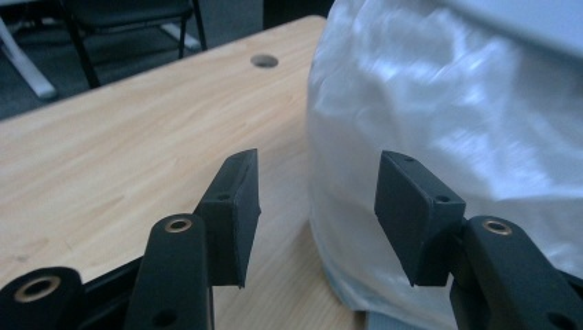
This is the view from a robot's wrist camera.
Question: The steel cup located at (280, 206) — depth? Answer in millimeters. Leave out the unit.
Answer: No steel cup visible

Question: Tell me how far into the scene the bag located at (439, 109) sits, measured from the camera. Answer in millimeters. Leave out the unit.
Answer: 149

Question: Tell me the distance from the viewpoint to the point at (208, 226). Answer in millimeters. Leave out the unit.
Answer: 77

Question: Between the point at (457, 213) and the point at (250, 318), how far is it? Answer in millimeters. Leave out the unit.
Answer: 227

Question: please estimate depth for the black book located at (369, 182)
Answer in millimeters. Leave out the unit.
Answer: Not in view

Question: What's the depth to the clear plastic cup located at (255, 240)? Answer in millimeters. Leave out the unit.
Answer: Can't see any clear plastic cup

